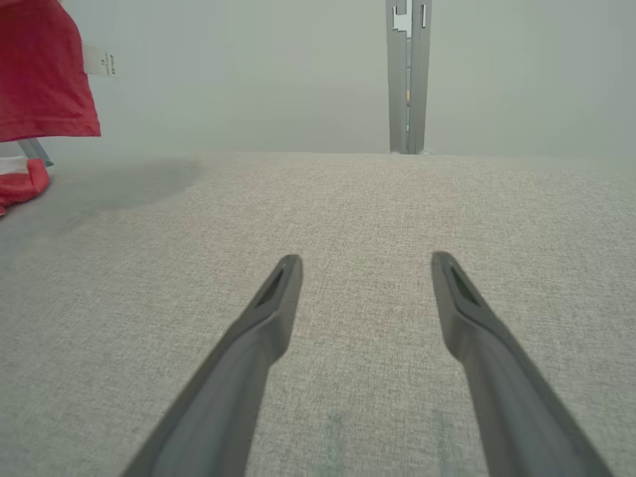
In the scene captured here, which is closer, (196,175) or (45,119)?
(45,119)

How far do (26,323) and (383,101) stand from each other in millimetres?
624

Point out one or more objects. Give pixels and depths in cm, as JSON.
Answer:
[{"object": "garment", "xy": [10, 73], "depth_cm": 29.8}, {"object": "vertical metal post", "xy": [408, 77], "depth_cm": 60.9}]

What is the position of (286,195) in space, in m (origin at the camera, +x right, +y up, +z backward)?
(-0.030, 0.042, -0.325)

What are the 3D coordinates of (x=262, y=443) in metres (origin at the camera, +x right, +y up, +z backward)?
(-0.026, -0.095, -0.154)

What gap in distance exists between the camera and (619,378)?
0.467 feet

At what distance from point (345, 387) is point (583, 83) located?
0.683 m

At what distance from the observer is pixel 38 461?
0.559 feet

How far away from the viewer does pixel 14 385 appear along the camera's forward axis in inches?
8.13

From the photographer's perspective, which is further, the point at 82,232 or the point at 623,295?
the point at 82,232

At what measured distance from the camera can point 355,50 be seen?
60.5 cm

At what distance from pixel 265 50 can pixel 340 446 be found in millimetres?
693

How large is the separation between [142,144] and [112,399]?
826 mm

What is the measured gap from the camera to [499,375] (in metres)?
0.064

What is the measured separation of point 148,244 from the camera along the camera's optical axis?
29.2 centimetres

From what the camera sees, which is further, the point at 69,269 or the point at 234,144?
the point at 234,144

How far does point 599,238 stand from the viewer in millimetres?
217

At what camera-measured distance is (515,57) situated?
1.755ft
